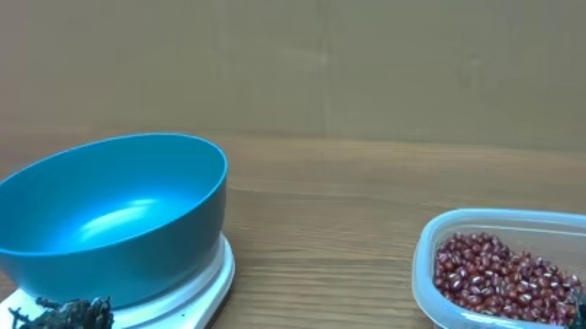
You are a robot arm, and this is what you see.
In normalised coordinates running from -1 at the right edge to +1 at the left edge, is the bowl @ (96, 226)'s horizontal coordinate negative or positive? Return JSON.
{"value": "positive"}
Is less or more of the small white square kitchen scale @ (161, 326) found on the photo's right half than on its left half? Return JSON.
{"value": "less"}
